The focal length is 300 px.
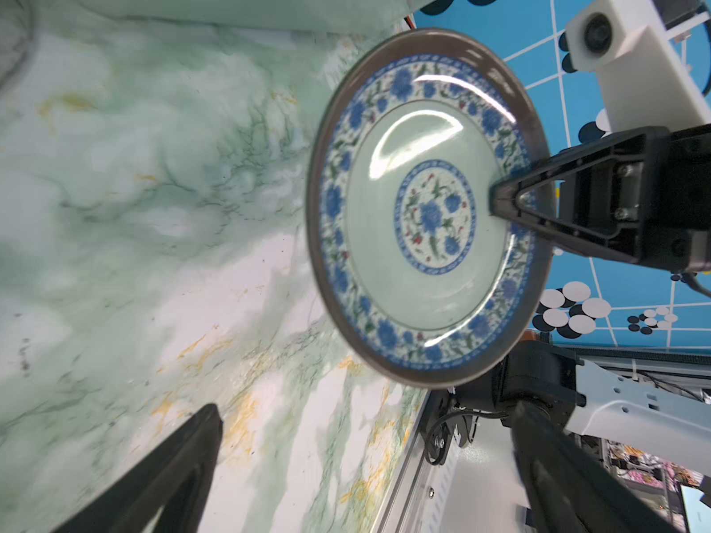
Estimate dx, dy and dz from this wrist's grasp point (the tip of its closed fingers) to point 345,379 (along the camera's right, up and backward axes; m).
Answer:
(-0.011, -0.050, -0.180)

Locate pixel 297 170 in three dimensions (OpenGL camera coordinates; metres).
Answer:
(-0.049, 0.077, -0.251)

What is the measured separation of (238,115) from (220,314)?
0.433 feet

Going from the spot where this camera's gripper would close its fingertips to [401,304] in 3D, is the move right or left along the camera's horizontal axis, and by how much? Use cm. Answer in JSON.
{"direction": "right", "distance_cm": 2.1}

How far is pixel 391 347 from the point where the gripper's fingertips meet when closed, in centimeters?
4.7

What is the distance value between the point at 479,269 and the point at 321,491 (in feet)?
0.68

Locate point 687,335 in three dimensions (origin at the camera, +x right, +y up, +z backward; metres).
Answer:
(0.618, -0.120, -0.549)

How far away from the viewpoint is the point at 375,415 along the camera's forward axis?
30.8cm

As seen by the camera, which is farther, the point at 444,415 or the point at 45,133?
the point at 444,415

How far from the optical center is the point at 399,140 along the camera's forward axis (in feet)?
0.46

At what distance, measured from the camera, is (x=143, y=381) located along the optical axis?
16.0 cm

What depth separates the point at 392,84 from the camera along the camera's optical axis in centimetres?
12.8

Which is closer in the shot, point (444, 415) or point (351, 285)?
point (351, 285)

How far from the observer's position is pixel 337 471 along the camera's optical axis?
26.1 centimetres

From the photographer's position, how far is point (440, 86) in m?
0.14

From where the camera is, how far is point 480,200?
6.68 inches

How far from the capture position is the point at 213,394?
18.7 cm

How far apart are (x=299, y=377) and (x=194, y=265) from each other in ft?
0.37

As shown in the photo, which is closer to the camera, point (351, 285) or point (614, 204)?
point (351, 285)

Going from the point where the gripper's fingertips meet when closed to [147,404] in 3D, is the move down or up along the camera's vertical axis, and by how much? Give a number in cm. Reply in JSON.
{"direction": "down", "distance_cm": 2.1}

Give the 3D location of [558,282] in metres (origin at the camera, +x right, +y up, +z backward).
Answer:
(0.428, -0.031, -0.623)

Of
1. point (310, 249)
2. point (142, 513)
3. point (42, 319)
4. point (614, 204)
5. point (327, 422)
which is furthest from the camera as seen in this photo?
point (327, 422)

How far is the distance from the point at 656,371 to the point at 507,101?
0.71 metres

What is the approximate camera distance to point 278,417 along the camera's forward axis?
22.0 centimetres

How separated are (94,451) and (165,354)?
45mm

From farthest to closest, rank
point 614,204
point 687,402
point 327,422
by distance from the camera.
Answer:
point 687,402, point 327,422, point 614,204

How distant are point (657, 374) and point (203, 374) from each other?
79.6 centimetres
